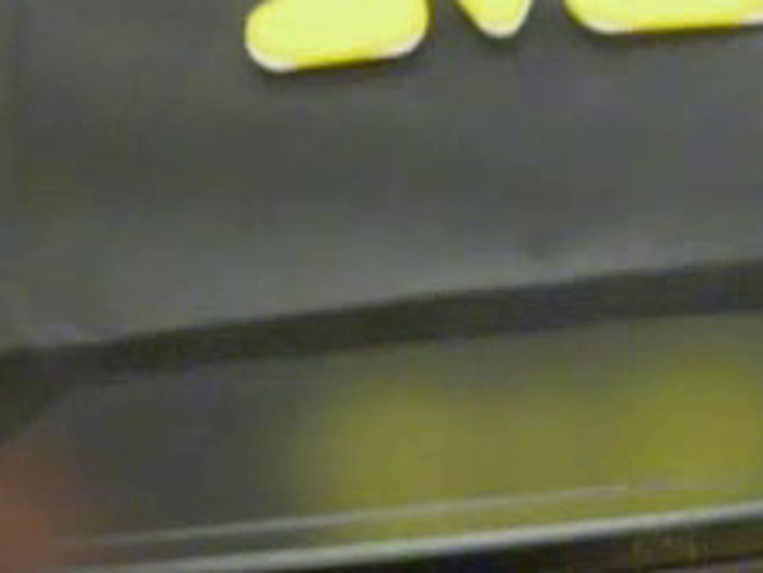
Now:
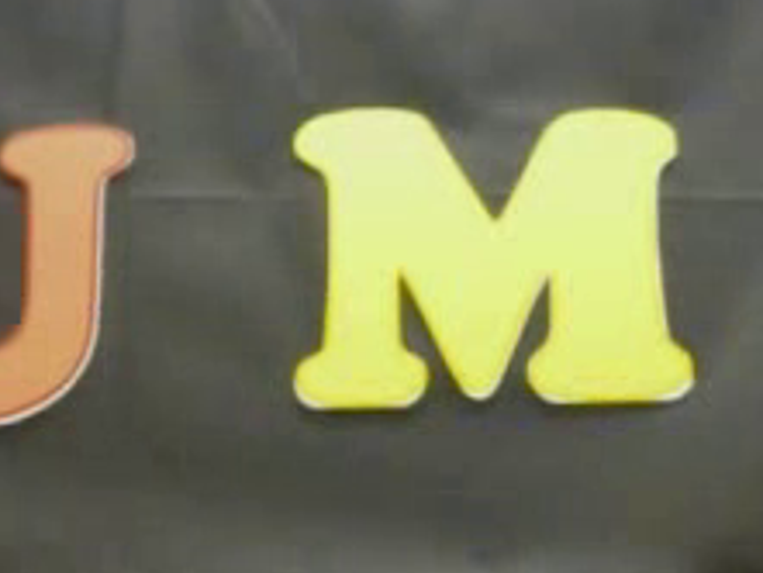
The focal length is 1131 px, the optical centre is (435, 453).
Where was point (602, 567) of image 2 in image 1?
[700, 247]
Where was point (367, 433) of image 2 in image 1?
[355, 94]
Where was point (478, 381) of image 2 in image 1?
[498, 12]
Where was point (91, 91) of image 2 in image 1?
out of view
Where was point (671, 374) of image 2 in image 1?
out of view
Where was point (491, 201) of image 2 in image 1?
out of view
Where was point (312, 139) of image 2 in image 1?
out of view
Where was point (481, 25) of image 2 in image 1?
out of view
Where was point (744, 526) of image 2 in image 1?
out of view
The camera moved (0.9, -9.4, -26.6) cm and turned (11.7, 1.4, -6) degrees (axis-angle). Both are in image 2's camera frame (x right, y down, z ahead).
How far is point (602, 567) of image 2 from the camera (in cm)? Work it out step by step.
In image 1: (700, 247)
Lens distortion: too large to triangulate
Depth by eye: about 97.2 cm
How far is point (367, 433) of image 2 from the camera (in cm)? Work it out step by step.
In image 1: (355, 94)
Lens distortion: too large to triangulate
Depth by eye: about 97.9 cm
